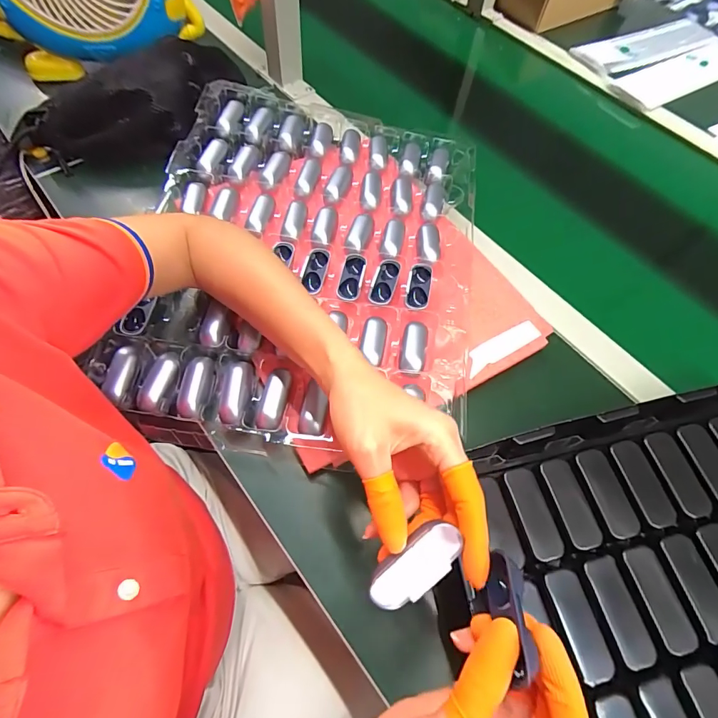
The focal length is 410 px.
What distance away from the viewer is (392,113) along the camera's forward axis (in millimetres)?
723

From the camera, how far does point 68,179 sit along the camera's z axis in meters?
0.50

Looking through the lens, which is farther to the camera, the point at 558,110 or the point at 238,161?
the point at 558,110

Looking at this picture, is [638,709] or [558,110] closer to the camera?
[638,709]

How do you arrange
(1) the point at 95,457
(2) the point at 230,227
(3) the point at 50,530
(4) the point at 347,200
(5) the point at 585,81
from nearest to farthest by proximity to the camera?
(3) the point at 50,530 < (1) the point at 95,457 < (2) the point at 230,227 < (4) the point at 347,200 < (5) the point at 585,81

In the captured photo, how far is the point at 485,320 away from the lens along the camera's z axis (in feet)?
1.37

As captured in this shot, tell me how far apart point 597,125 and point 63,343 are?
84.9 cm

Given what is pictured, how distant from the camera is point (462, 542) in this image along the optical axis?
0.22 meters

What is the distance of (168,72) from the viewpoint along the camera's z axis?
513 millimetres

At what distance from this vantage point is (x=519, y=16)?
0.75 meters

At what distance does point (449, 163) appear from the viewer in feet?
1.69

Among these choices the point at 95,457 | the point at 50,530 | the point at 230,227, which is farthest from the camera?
the point at 230,227

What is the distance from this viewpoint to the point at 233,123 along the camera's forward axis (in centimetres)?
49.5

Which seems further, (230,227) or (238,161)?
(238,161)

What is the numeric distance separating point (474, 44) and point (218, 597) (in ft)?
3.31

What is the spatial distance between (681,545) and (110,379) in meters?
0.49

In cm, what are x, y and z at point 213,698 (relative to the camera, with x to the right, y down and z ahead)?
(-15.3, 35.5, 42.9)

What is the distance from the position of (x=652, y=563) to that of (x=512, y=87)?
32.70 inches

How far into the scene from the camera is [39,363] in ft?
0.83

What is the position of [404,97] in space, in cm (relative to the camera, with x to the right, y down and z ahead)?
(7.8, -44.8, 70.1)

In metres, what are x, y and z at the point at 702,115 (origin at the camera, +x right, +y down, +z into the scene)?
(0.551, -0.391, 0.657)

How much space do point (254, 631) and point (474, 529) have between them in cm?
39.6

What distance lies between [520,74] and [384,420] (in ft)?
2.74
